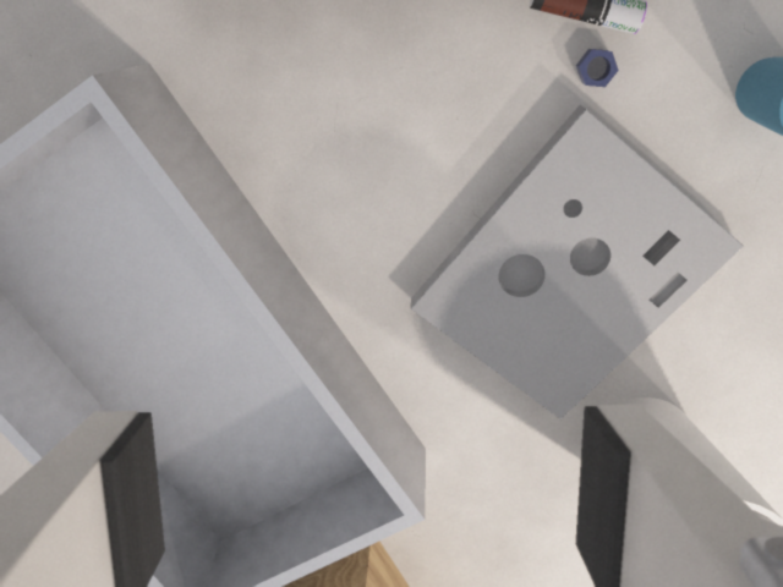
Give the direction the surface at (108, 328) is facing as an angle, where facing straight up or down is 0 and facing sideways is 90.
0°
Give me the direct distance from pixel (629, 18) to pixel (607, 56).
1.8 centimeters
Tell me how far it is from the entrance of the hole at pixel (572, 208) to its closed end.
0.6 centimeters
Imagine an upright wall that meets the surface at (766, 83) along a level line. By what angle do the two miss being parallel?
3°
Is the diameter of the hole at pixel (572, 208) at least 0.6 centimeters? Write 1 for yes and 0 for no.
1
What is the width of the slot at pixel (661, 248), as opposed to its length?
0.9 centimeters
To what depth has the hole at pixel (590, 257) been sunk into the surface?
0.8 centimeters
